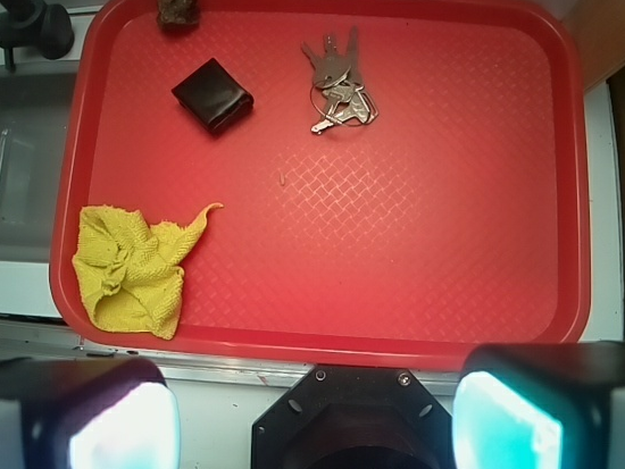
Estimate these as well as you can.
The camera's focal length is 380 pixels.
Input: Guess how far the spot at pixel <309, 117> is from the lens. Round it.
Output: ~0.34 meters.
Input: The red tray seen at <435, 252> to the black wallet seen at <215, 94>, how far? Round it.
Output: ~0.24 meters.
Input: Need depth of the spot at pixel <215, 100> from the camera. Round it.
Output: ~0.33 meters.
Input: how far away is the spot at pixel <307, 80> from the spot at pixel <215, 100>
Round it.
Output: ~0.09 meters.
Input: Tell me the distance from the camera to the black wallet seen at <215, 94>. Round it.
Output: ~0.33 meters.
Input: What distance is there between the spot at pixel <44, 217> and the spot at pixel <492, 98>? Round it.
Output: ~0.45 meters.
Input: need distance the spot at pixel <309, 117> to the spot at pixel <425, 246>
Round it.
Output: ~0.16 meters.
